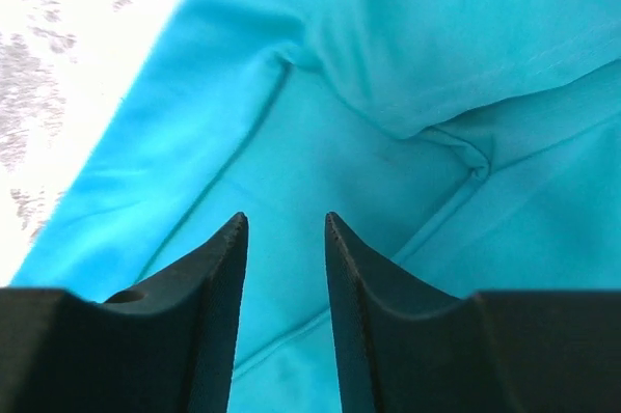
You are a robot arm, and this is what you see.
- the teal cloth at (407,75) from gripper fingertips: 9 cm.
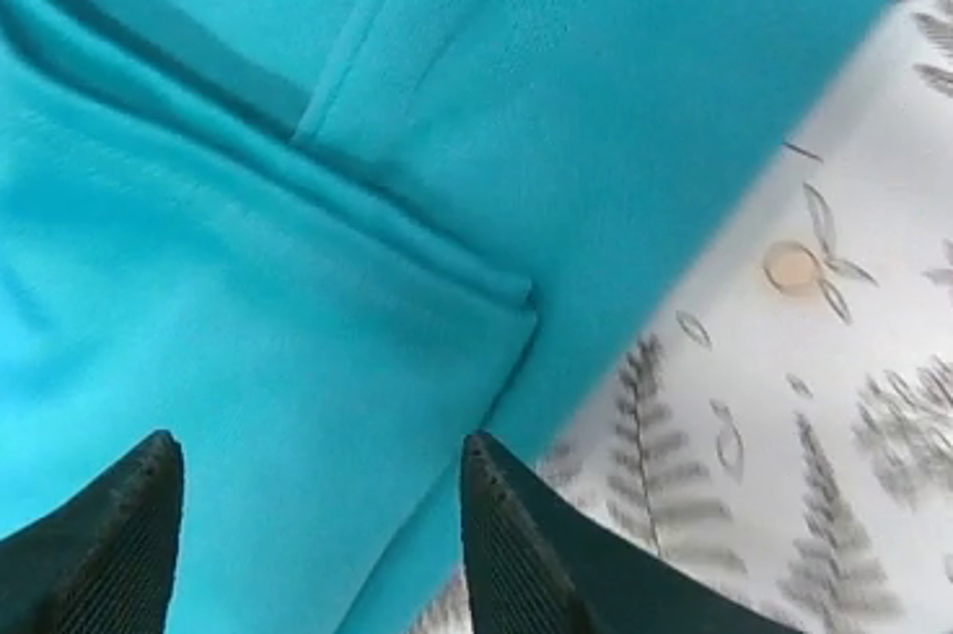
- the teal cloth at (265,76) from gripper fingertips: 9 cm.
